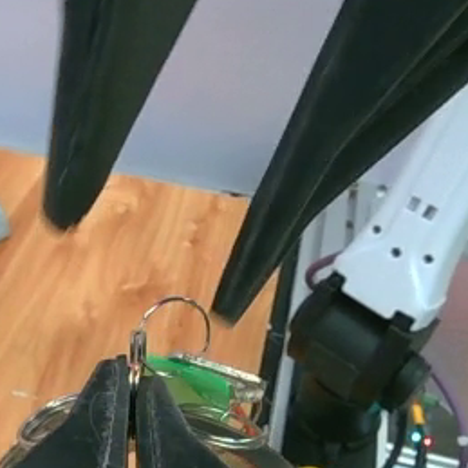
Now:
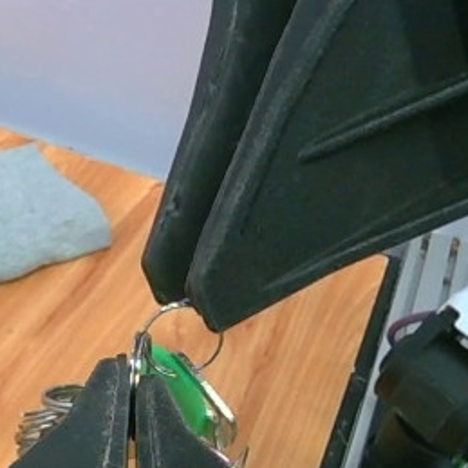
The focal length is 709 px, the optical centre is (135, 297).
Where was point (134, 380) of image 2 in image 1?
on the gripper
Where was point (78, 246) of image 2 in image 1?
out of view
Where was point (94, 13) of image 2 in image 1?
out of view
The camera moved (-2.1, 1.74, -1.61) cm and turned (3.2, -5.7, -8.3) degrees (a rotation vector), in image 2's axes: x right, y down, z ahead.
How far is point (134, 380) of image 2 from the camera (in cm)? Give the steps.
Match in image 1: it moves with the camera, so can't triangulate
Estimated depth ≈ 13.5 cm
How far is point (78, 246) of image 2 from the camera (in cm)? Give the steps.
Match in image 1: out of view, so can't triangulate
Estimated depth ≈ 68.2 cm
